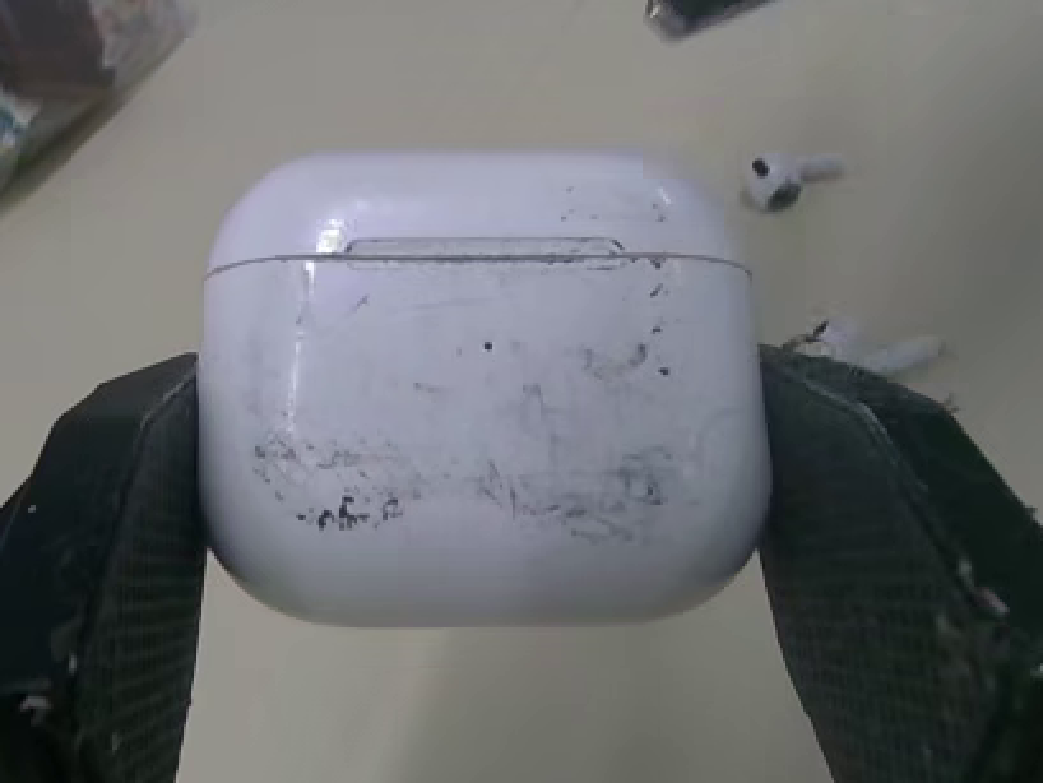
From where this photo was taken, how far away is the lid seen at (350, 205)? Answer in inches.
It's about 3.6 in away.
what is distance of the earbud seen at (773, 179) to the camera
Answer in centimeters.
29.0 cm or so.
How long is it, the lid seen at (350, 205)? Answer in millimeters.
Roughly 45 mm at its longest.
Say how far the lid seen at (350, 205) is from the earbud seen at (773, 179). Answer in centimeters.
Around 23.0 cm.
